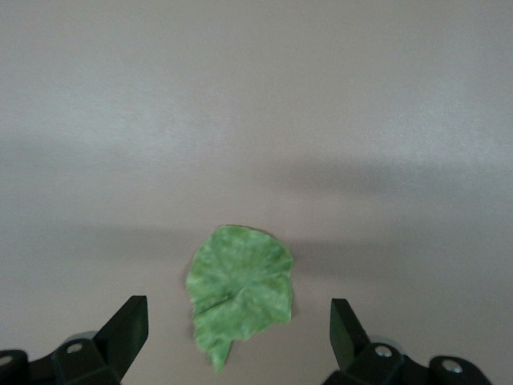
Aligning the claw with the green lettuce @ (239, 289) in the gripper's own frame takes 0.009 m to the left and 0.039 m down.
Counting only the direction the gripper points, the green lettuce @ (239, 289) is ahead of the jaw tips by 0.131 m.
